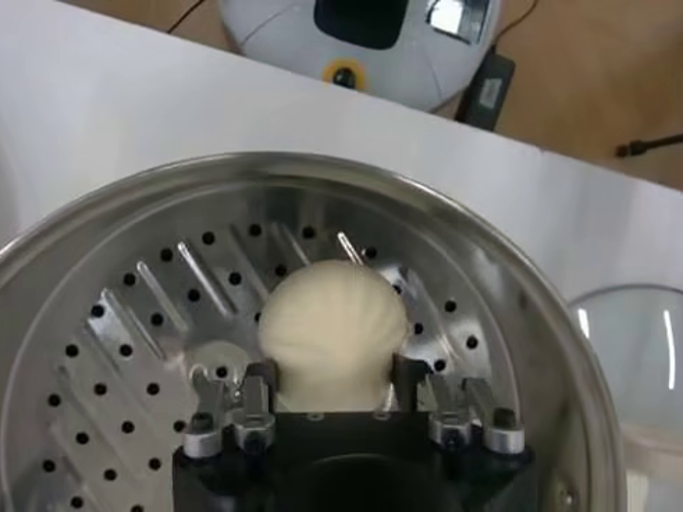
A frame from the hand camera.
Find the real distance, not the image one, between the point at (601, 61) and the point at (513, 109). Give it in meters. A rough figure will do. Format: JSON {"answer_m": 0.27}
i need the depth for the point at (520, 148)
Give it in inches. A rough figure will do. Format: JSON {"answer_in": 17}
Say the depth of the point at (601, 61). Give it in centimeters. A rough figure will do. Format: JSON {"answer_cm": 122}
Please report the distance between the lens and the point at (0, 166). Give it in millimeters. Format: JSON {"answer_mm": 348}
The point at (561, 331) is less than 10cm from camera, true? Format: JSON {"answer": false}
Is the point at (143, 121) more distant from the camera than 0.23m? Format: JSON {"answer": true}
